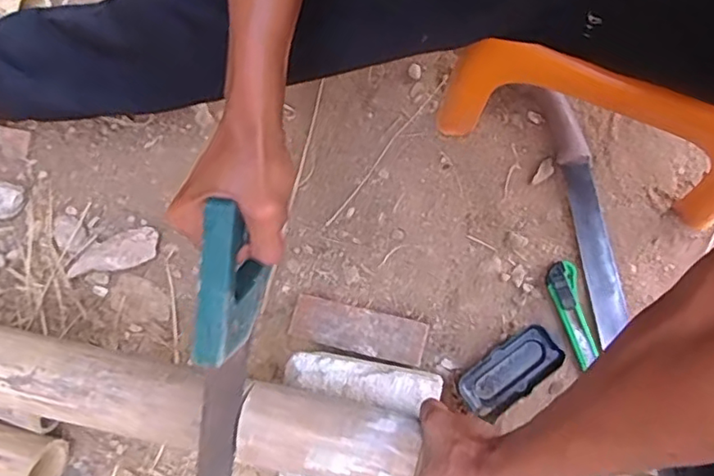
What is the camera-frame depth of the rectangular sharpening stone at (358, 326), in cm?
58.8
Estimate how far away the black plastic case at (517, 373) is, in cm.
57.9
